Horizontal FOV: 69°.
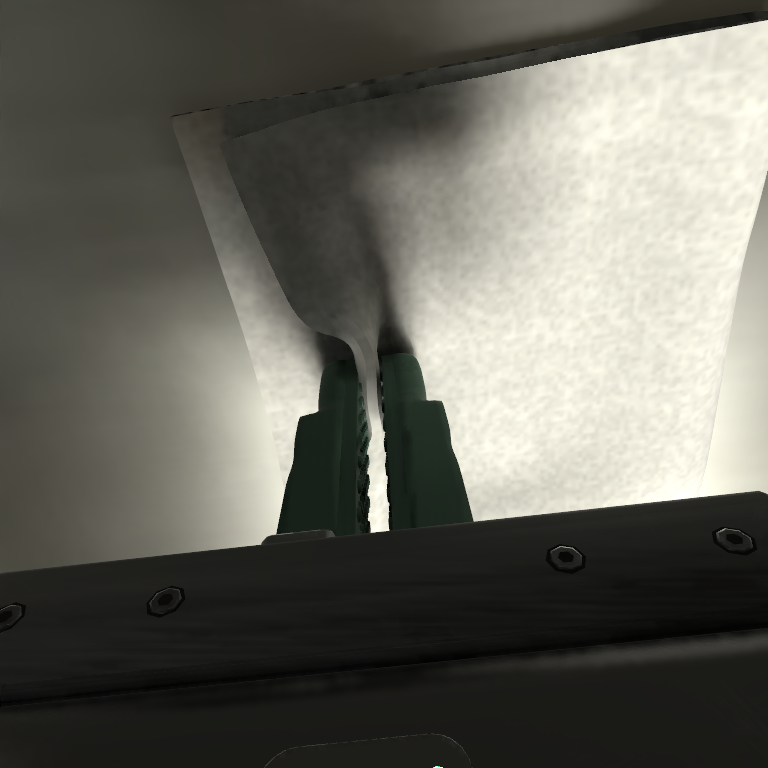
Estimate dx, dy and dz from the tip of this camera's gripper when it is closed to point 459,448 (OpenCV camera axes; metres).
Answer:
(0.027, 0.019, 0.010)

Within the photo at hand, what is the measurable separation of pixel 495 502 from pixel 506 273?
7.6cm

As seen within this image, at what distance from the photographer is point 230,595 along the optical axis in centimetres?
7.0

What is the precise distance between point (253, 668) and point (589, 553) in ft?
0.138

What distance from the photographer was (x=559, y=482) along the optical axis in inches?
7.05

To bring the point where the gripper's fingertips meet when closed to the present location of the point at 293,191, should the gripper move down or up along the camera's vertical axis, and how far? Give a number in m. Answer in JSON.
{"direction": "up", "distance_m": 0.047}

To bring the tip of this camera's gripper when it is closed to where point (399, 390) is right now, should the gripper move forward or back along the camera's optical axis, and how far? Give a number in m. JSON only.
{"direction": "back", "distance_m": 0.025}

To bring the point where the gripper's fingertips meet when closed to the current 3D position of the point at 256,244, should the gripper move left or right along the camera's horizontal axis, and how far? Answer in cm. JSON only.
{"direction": "left", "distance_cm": 3.1}

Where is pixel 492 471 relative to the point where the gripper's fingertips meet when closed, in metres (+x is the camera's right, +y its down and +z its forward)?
(0.038, 0.027, 0.015)

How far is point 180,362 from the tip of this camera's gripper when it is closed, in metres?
0.059

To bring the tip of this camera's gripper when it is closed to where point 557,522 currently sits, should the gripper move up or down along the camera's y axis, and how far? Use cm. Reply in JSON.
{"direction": "down", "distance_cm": 1.8}

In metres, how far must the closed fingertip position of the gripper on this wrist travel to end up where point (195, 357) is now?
0.054

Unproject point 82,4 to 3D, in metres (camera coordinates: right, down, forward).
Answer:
(-0.068, -0.085, 0.125)

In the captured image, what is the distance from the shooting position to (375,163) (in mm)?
130

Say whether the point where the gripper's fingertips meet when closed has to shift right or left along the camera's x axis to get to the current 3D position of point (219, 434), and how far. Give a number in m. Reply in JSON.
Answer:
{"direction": "left", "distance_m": 0.050}

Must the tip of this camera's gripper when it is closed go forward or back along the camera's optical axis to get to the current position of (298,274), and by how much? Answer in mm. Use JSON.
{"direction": "back", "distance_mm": 21}

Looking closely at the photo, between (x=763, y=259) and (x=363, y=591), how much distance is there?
15.5 centimetres

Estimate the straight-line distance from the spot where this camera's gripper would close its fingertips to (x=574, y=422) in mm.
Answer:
63

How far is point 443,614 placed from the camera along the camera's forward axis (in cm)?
6.4

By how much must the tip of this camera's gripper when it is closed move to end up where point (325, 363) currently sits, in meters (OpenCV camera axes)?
(-0.014, -0.007, 0.001)
